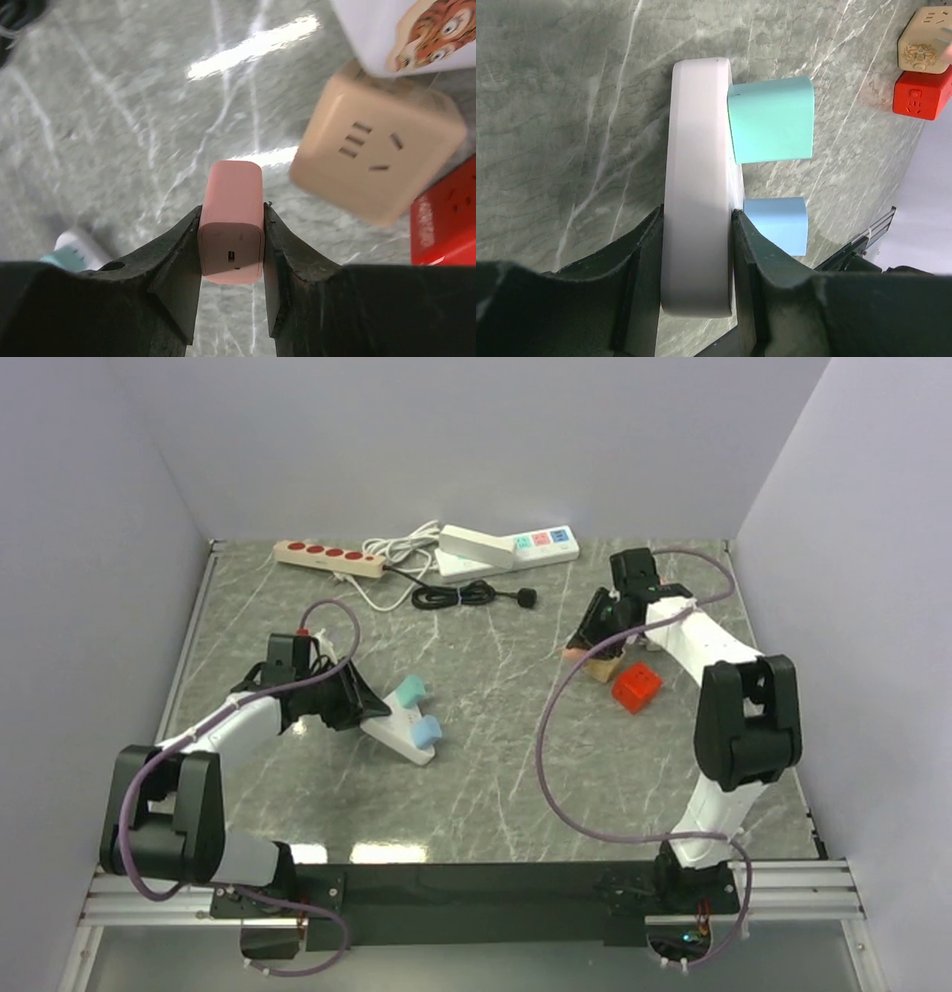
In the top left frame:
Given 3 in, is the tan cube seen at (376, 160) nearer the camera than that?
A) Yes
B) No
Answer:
B)
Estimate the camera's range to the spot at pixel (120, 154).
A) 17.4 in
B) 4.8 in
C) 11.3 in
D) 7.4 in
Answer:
C)
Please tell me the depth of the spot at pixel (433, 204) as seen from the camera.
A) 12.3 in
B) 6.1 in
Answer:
B)
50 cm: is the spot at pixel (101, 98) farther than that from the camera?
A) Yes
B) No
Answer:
B)
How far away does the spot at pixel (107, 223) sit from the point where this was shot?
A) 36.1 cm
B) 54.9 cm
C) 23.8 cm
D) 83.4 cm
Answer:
A)
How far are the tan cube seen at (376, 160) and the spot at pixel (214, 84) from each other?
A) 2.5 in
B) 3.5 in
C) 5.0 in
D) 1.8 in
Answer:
C)
